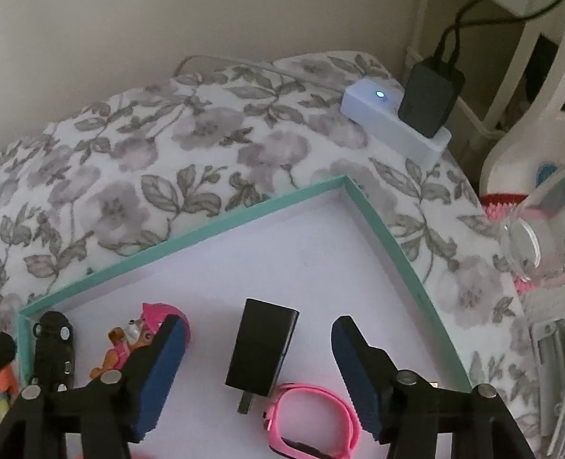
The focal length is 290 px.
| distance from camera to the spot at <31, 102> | 29.6 cm |
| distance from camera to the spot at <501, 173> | 24.1 cm |
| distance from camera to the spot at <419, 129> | 24.2 cm |
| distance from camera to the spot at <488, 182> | 25.0 cm |
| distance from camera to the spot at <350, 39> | 37.8 cm |
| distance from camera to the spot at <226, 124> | 28.5 cm |
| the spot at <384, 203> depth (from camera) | 24.0 cm |
